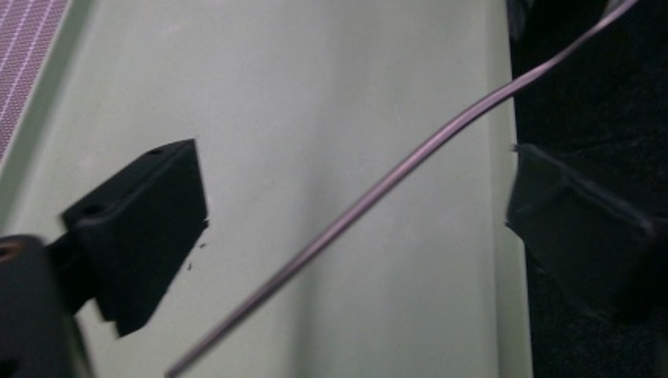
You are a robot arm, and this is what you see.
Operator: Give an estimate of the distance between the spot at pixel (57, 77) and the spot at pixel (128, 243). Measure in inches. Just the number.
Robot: 7.7
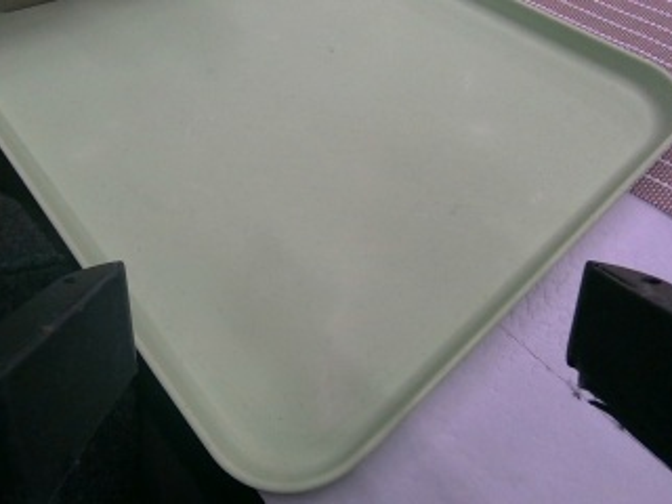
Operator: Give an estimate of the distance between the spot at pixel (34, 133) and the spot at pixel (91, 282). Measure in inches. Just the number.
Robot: 8.6
